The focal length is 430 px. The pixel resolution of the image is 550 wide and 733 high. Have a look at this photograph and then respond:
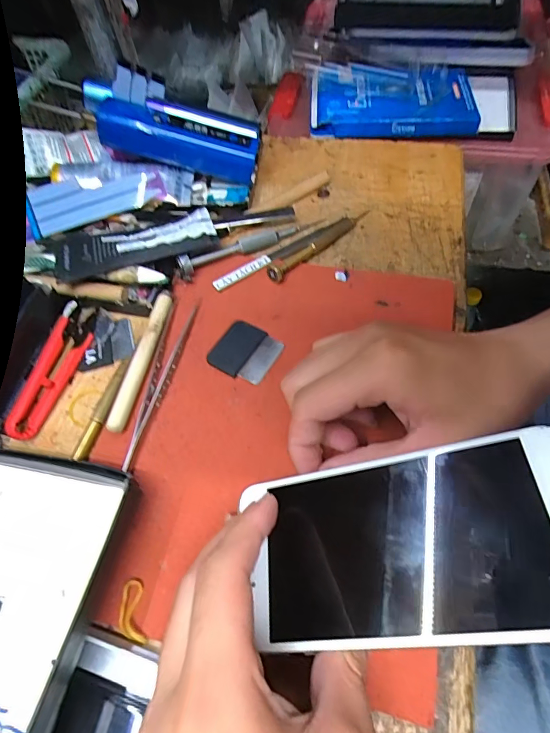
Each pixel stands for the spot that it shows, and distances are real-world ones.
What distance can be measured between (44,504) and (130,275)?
0.16 meters

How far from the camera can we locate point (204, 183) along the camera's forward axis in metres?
0.37

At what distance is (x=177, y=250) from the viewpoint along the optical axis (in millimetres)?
310

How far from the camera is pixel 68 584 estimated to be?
195 millimetres

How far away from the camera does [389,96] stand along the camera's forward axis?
41.9 centimetres

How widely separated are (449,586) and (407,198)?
0.30m

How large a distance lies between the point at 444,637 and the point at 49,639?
0.16 metres

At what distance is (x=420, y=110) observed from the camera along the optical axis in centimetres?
41.5

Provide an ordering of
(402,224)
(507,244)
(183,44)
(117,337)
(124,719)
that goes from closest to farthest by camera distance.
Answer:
(124,719), (117,337), (402,224), (507,244), (183,44)

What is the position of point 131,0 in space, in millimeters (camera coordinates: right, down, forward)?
(-114, -290, 338)

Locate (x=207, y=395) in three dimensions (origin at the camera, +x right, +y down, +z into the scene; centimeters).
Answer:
(-4.4, 1.9, 27.5)

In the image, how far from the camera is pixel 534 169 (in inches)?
17.41

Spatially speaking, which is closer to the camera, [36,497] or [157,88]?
[36,497]

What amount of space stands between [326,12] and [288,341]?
0.60 metres

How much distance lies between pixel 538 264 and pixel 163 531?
55.1 centimetres

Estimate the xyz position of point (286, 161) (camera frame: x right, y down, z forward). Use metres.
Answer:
(0.010, -0.189, 0.393)

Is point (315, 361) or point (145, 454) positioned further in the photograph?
point (145, 454)

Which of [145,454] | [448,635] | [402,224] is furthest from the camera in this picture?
[402,224]

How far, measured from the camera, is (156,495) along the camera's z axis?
0.24 m

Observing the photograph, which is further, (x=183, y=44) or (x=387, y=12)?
(x=183, y=44)

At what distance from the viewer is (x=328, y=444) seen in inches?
9.42

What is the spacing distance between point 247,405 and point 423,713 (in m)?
0.17

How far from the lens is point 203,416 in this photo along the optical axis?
268 millimetres
